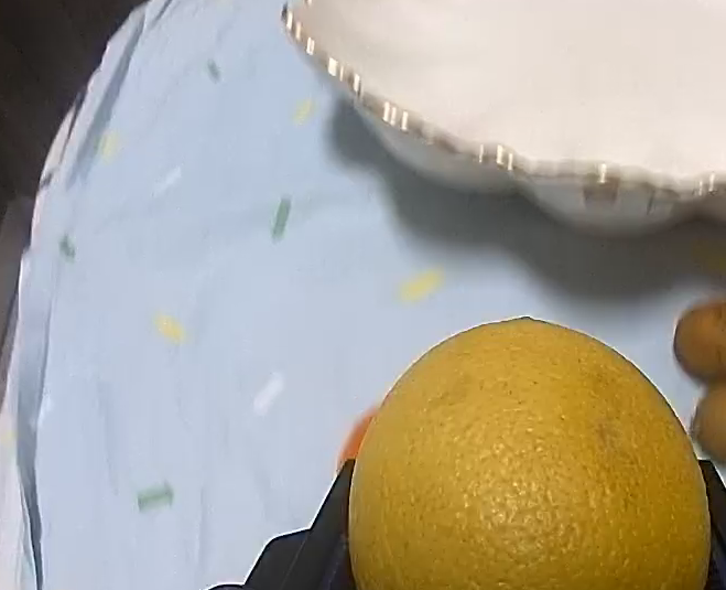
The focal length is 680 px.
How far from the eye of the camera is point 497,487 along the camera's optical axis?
0.073 m

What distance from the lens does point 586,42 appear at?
272 millimetres

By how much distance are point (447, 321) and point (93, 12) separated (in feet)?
2.261

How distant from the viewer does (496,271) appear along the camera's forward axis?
8.82 inches

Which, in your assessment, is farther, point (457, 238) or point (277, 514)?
point (457, 238)

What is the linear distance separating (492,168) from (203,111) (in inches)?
6.81

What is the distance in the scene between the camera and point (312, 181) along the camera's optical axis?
263mm

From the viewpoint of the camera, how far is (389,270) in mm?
234

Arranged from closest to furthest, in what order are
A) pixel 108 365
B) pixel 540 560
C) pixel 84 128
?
pixel 540 560 → pixel 108 365 → pixel 84 128

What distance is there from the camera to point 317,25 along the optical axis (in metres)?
0.228

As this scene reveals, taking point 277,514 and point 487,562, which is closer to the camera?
point 487,562

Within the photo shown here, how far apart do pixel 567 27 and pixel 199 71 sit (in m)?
0.179

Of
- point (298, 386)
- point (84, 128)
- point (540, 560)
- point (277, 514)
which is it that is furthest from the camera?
point (84, 128)

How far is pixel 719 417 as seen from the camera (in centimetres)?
16.6

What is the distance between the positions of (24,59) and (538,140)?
2.471 ft

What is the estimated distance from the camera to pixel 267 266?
246 millimetres

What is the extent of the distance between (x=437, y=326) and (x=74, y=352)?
5.52 inches

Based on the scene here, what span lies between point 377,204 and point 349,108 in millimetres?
57

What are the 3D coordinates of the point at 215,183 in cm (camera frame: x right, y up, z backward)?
(-6.2, 4.5, -27.5)

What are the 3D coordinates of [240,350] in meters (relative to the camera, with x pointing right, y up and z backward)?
(-0.043, -0.019, -0.231)

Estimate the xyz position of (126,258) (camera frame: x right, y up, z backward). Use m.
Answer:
(-0.096, 0.014, -0.262)

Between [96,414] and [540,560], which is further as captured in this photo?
[96,414]

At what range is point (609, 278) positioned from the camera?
0.213m
